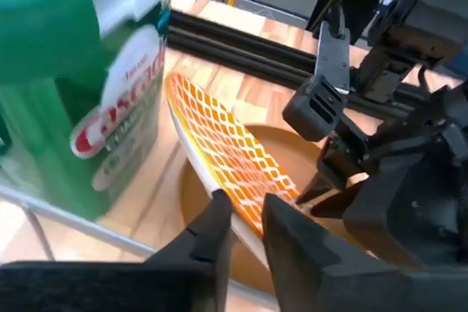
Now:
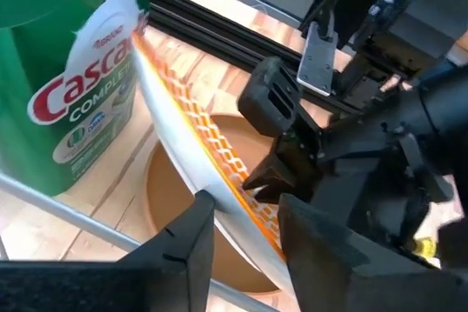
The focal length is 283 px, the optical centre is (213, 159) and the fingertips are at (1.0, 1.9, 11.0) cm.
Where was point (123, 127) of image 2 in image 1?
[151, 147]
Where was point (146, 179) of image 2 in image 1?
[179, 200]
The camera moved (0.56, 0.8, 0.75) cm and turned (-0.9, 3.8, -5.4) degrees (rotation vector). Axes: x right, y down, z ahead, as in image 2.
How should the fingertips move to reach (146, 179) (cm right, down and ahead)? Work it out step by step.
Same point in image 1: (179, 200)
Lens distortion: small, but the parallax is too slight for a reliable depth
Depth by eye ≈ 19.9 cm
Right of the camera = (x − centre x) × depth ÷ focal length = (146 − 213) × 19.9 ÷ 283 = -4.7 cm
Down from the camera = (y − centre y) × depth ÷ focal length = (179 − 159) × 19.9 ÷ 283 = 1.4 cm
From the fingertips = (right, down, depth) − fingertips = (-4.7, 1.4, 19.9) − (1.0, 1.9, 11.0) = (-5.7, -0.5, 8.9) cm
Between the fingers? no
